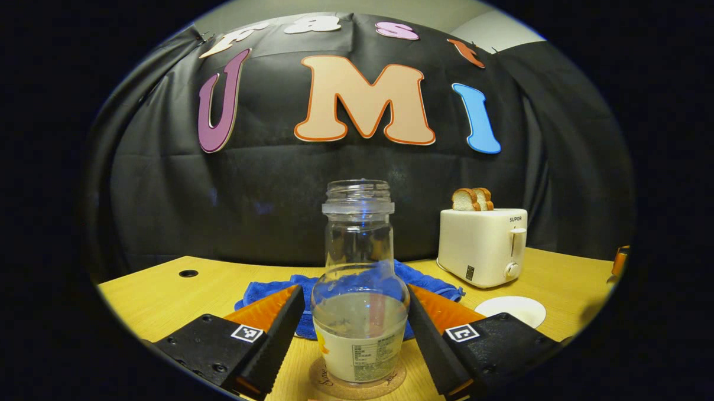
[INFO] depth at point (348, 317): 86 mm
[INFO] 3D dist point (328, 206) to point (348, 317): 71 mm
[INFO] lens-to-point (393, 77) distance: 412 mm
[INFO] point (219, 89) distance from viewpoint: 324 mm
[INFO] viewer distance to point (328, 206): 97 mm
[INFO] point (393, 77) distance from point (314, 214): 472 mm
[INFO] point (219, 89) / point (346, 104) distance: 367 mm
[INFO] camera range to point (398, 190): 438 mm
